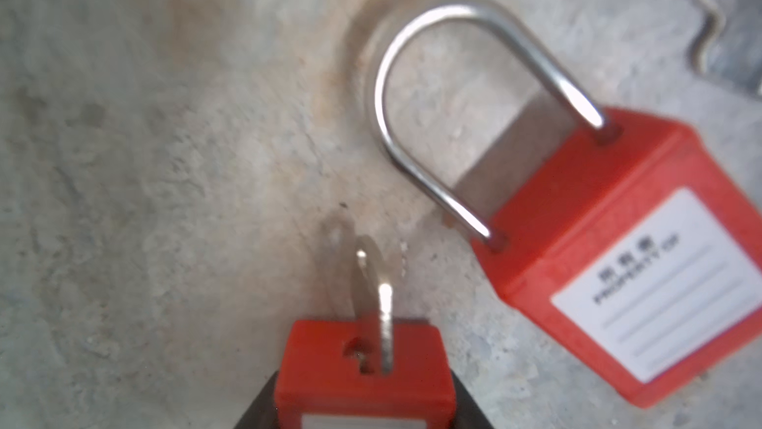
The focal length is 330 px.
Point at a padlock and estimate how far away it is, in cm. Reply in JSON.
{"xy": [628, 248], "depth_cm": 5.7}
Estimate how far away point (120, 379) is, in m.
0.10
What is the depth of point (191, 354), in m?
0.10
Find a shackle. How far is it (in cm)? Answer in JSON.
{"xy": [474, 9], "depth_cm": 5.9}
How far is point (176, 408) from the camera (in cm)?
10.3
